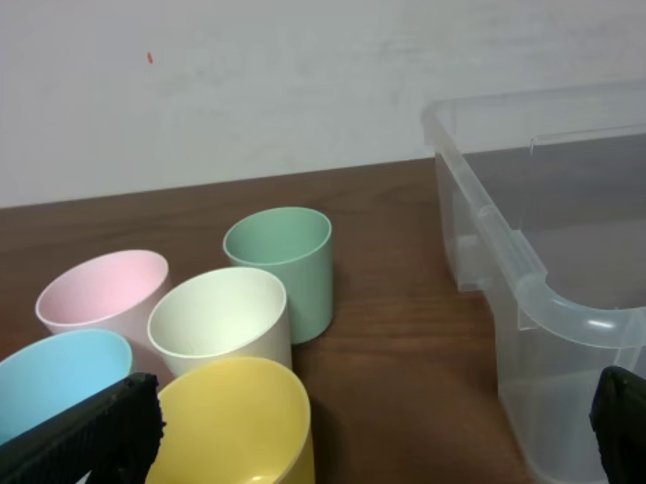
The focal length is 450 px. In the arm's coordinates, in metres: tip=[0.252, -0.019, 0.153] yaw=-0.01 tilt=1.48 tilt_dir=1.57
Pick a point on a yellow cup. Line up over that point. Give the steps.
Yellow cup: at (235, 405)
Spot straight below the gripper: below the picture
Gap right in the picture ≈ -0.074 m
Gap up in the picture ≈ 0.085 m
Picture right, in the arm's axes = (cos(yaw), sin(yaw)) = (cos(-0.01), sin(-0.01)) = (1.000, -0.010)
Picture up, in the arm's axes = (-sin(yaw), cos(yaw)) = (0.010, 1.000)
Move = gap right * picture right + gap up * picture up = -0.074 * (1.000, -0.010) + 0.085 * (0.010, 1.000) = (-0.073, 0.086) m
New position = tip + move = (0.252, -0.019) + (-0.073, 0.086) = (0.179, 0.067) m
Length of the move = sqrt((-0.073)^2 + 0.086^2) = 0.113 m
Already lined up (within 0.02 m)? 0.113 >= 0.02, so no
